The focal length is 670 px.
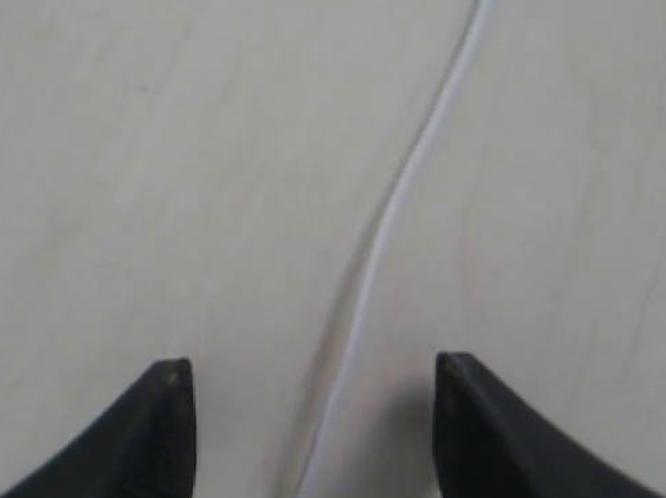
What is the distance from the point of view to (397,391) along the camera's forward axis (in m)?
0.130

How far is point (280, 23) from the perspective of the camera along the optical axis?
11.8 cm

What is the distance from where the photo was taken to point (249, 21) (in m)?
0.117

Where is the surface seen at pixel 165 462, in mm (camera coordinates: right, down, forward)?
(-25, 31, 99)

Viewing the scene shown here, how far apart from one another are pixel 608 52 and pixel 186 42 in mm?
76

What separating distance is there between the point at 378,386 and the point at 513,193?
0.044 metres

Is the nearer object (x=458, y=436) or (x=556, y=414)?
(x=458, y=436)

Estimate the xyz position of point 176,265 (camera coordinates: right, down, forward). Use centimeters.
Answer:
(-2.9, 0.3, 12.4)

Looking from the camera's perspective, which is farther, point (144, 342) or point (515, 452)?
point (144, 342)

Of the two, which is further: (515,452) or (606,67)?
(606,67)

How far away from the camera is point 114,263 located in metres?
0.123

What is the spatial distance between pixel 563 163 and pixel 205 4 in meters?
0.071

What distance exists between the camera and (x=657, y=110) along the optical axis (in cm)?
12.5

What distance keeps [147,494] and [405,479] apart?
0.195 feet

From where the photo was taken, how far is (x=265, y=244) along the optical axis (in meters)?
0.124

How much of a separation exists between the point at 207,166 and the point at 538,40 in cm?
6.4

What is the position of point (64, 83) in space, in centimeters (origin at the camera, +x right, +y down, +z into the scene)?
(-4.8, -2.9, 11.7)

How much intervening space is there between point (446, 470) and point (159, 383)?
4.9 centimetres

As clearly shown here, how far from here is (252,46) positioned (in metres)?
0.118

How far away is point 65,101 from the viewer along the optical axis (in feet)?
0.385

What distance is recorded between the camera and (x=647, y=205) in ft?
0.418
